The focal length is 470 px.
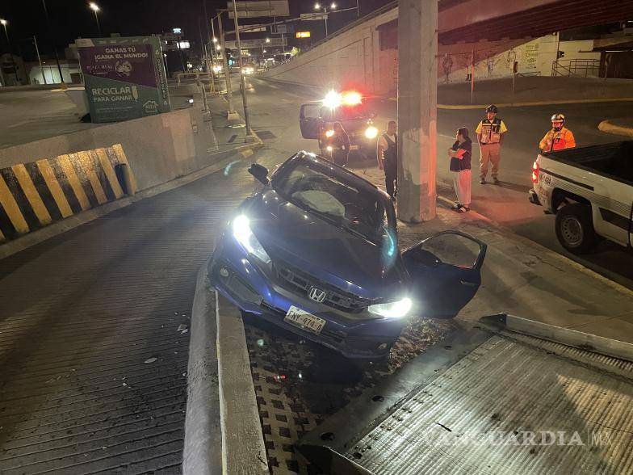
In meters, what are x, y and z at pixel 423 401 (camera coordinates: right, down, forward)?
(0.69, 1.06, 3.01)

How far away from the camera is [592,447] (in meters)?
2.47

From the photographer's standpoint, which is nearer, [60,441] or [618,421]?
[618,421]

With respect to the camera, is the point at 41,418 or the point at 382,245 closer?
the point at 41,418

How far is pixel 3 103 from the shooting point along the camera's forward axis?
826 inches

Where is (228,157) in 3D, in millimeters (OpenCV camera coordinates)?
(-2920, -2653, 15398)

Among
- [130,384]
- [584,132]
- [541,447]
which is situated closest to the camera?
[541,447]

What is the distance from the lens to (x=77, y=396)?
3811mm

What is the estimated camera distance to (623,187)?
628 cm

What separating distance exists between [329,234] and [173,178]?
30.1 feet

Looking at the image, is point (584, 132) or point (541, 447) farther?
point (584, 132)

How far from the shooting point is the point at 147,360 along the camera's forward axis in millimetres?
4316

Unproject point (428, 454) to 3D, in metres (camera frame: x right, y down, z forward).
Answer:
(0.61, 1.19, 2.56)

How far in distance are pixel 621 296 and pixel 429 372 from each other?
3900 mm

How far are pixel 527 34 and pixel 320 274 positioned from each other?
36.3 meters

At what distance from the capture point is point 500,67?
4019 cm

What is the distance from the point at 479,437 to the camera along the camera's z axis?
8.66 ft

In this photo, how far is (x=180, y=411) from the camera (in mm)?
3615

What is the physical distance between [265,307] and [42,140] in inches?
284

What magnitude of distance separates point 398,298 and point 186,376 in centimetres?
198

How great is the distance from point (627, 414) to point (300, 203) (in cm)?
342

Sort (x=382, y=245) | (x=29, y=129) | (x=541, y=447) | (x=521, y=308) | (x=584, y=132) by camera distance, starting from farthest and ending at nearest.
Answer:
(x=584, y=132) > (x=29, y=129) > (x=521, y=308) > (x=382, y=245) > (x=541, y=447)

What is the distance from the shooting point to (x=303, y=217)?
4.83m
